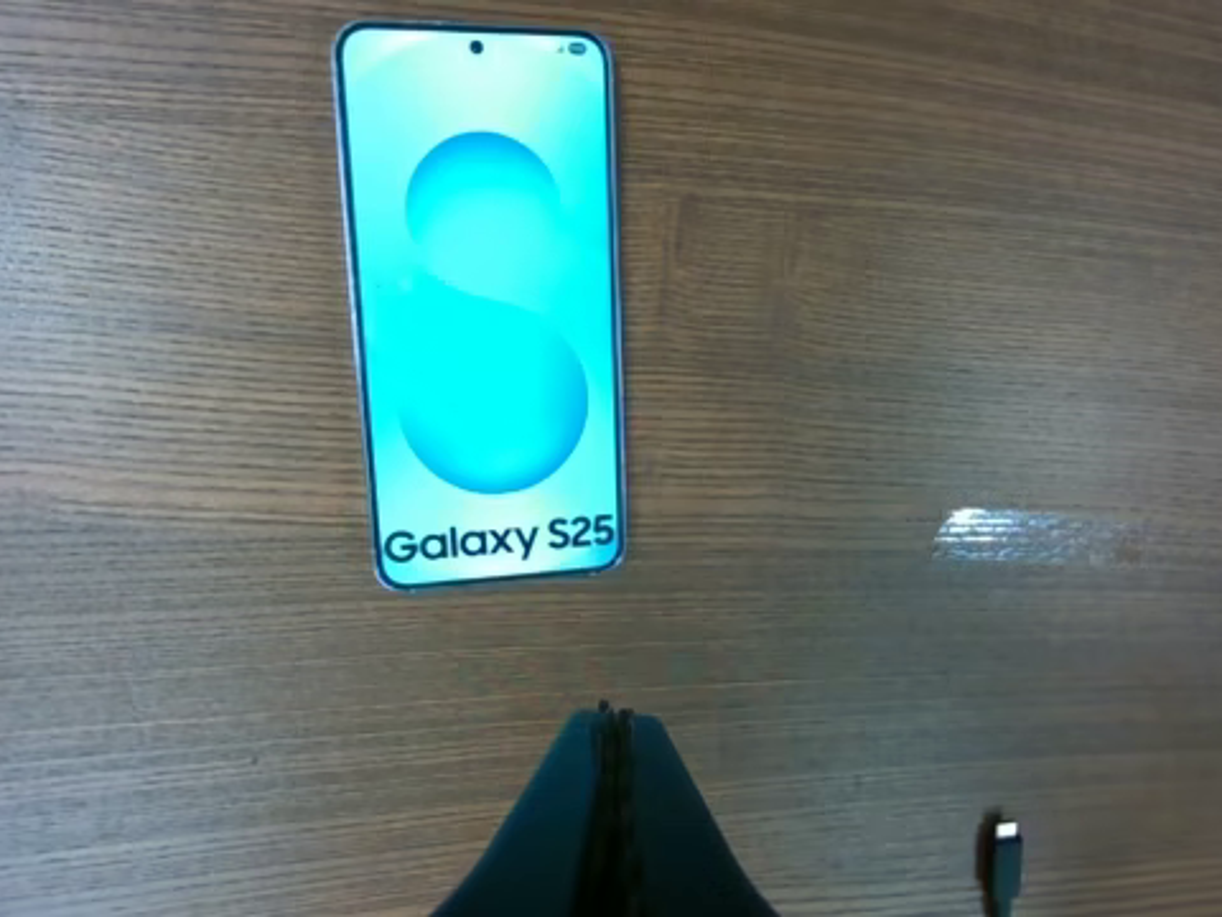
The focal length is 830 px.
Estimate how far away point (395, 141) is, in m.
0.209
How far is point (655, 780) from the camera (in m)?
0.074
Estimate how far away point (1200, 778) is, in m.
0.322
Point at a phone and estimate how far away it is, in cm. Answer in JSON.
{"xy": [477, 103], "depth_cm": 21.1}
